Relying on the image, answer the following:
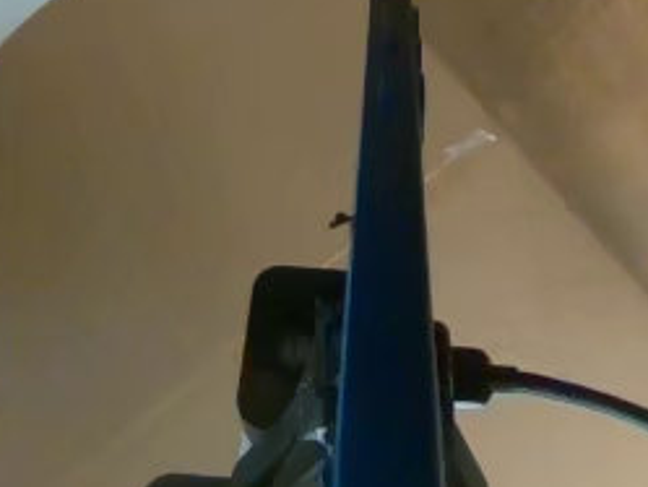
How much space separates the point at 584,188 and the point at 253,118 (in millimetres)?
362

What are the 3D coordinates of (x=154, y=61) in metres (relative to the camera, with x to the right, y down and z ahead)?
(-0.181, -0.198, 0.918)

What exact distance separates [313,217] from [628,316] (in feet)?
1.134

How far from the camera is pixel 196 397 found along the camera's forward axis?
0.933 m

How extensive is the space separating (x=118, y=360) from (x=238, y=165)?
24.9 centimetres

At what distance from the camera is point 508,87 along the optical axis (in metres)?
0.674

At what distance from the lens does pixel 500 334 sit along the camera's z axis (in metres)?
0.890

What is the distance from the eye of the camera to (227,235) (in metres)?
0.916

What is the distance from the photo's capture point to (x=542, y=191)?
863 mm

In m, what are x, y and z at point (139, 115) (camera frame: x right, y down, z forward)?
(-0.198, -0.139, 0.926)

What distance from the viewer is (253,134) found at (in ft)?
2.967

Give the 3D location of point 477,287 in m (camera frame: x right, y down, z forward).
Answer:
(0.163, 0.046, 0.888)

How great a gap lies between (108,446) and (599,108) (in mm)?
676

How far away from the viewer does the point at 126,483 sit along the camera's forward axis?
0.957 meters

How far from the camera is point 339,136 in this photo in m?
0.888

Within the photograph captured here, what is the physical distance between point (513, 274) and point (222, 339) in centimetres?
31.7

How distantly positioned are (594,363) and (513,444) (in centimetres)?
11.9

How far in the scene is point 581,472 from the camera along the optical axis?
877 mm
